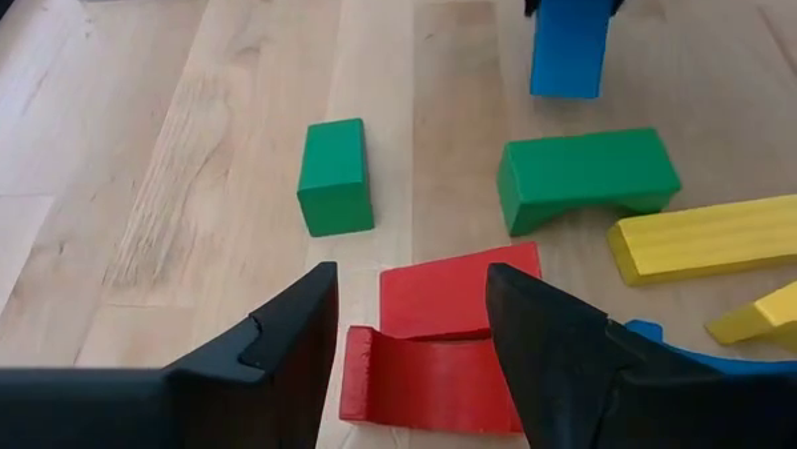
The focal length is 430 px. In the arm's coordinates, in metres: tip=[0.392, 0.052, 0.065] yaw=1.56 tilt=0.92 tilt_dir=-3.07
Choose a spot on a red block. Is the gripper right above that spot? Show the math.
Red block: pixel (431, 291)
Spot straight below the gripper: (419, 349)
Error right in the image ≈ 0.006 m
Error up in the image ≈ 0.022 m
Image right, in the arm's axes = (cos(yaw), sin(yaw)) = (cos(1.56), sin(1.56)) = (0.011, 1.000)
Image up, in the arm's axes = (-sin(yaw), cos(yaw)) = (-1.000, 0.011)
Move = error right × image right + error up × image up = 0.006 × (0.011, 1.000) + 0.022 × (-1.000, 0.011) = (-0.022, 0.006) m
Goal = tip + move = (0.392, 0.052) + (-0.022, 0.006) = (0.370, 0.058) m
Length of the move = √((-0.022)² + 0.006²) = 0.023 m
Lined up (within 0.02 m)? 0.023 ≥ 0.02, so no
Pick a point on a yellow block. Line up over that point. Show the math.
Yellow block: pixel (724, 237)
Spot straight below the gripper: (419, 349)
Error right in the image ≈ 0.118 m
Error up in the image ≈ 0.036 m
Image right, in the arm's axes = (cos(yaw), sin(yaw)) = (cos(1.56), sin(1.56)) = (0.011, 1.000)
Image up, in the arm's axes = (-sin(yaw), cos(yaw)) = (-1.000, 0.011)
Move = error right × image right + error up × image up = 0.118 × (0.011, 1.000) + 0.036 × (-1.000, 0.011) = (-0.035, 0.118) m
Goal = tip + move = (0.392, 0.052) + (-0.035, 0.118) = (0.357, 0.170) m
Length of the move = √((-0.035)² + 0.118²) = 0.123 m
Lined up before moving (within 0.02 m)? 0.123 ≥ 0.02, so no
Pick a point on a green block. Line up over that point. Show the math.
Green block: pixel (603, 168)
Spot straight below the gripper: (419, 349)
Error right in the image ≈ 0.074 m
Error up in the image ≈ 0.061 m
Image right, in the arm's axes = (cos(yaw), sin(yaw)) = (cos(1.56), sin(1.56)) = (0.011, 1.000)
Image up, in the arm's axes = (-sin(yaw), cos(yaw)) = (-1.000, 0.011)
Move = error right × image right + error up × image up = 0.074 × (0.011, 1.000) + 0.061 × (-1.000, 0.011) = (-0.060, 0.075) m
Goal = tip + move = (0.392, 0.052) + (-0.060, 0.075) = (0.332, 0.127) m
Length of the move = √((-0.060)² + 0.075²) = 0.096 m
Lined up before moving (within 0.02 m)? 0.096 ≥ 0.02, so no
